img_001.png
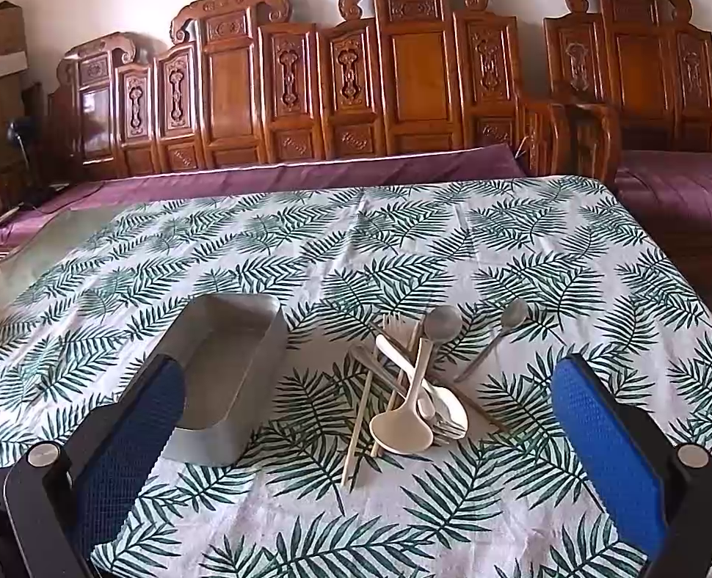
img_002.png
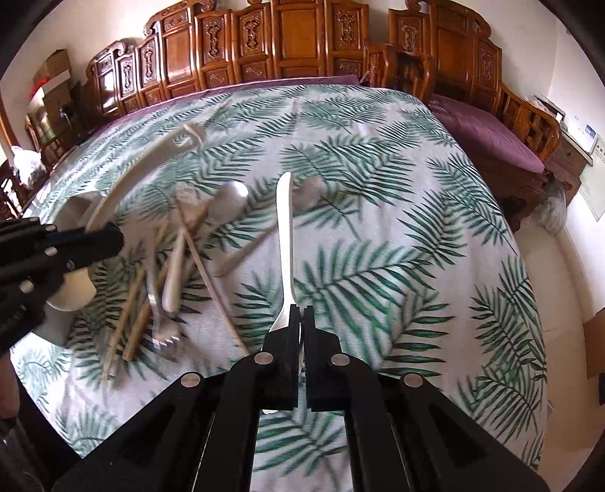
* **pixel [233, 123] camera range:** 38 cm
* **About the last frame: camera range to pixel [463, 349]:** 15 cm
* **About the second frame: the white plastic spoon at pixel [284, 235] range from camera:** 16 cm
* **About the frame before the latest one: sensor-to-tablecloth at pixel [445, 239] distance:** 71 cm
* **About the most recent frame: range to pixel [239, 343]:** 16 cm
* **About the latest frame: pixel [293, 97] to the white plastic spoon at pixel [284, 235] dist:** 45 cm
